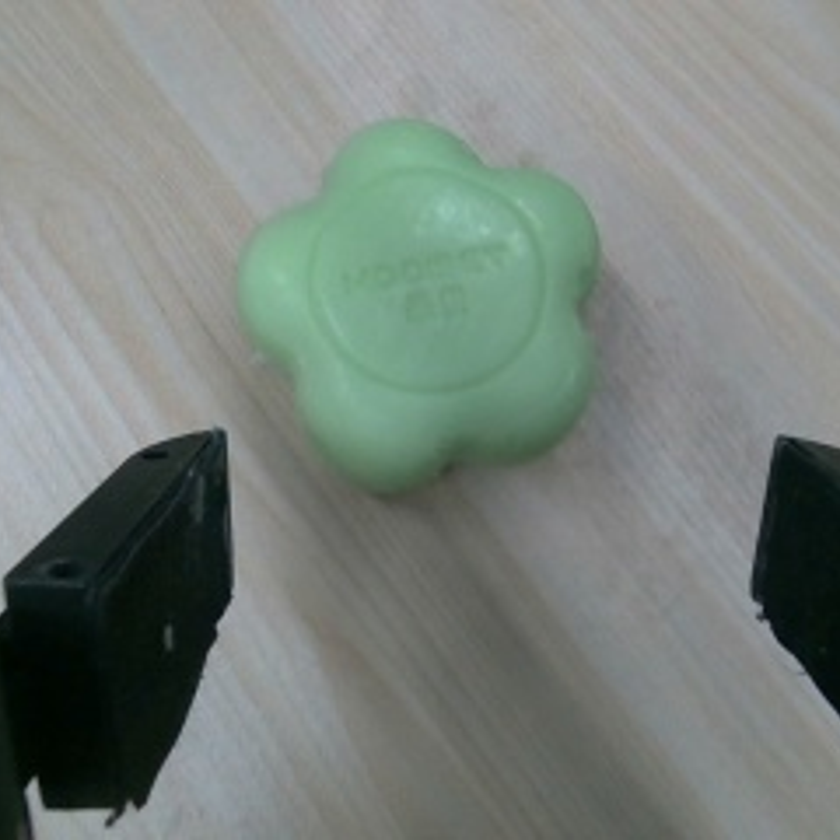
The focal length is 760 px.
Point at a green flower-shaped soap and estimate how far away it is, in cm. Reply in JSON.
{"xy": [418, 278], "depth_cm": 12.5}
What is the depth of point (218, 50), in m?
0.170
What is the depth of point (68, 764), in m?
0.067
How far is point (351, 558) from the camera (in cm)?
15.1
